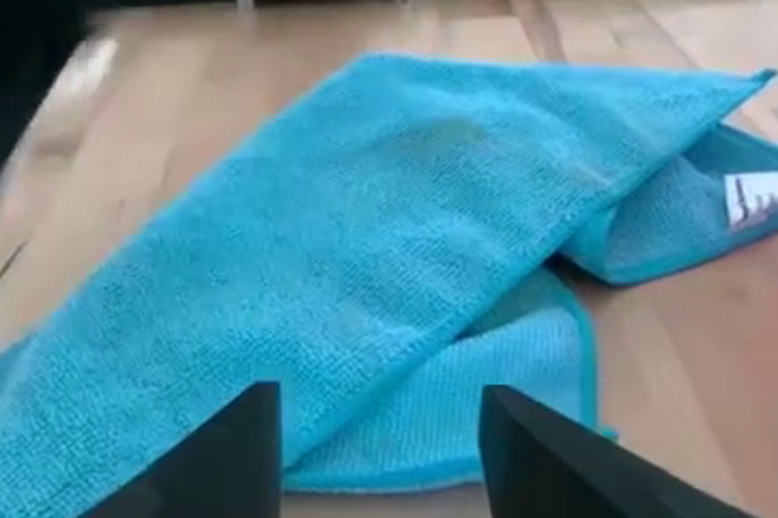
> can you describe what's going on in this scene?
a blue cloth with a stitched edge lies loosely folded on a light wooden surface, with a white label showing at the right. two dark gripper fingers reach in from the bottom, and there's something black in the top left corner.
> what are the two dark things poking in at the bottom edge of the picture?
the gripper's fingers
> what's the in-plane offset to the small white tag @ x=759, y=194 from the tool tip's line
Right 150 millimeters, up 5 millimeters.
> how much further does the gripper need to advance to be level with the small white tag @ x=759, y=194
161 millimeters.
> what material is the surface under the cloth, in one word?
wood
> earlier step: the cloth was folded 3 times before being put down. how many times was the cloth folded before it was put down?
3 times
